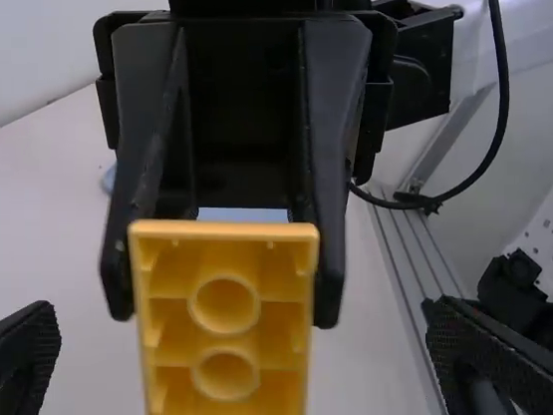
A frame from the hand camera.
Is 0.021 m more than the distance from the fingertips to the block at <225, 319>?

no

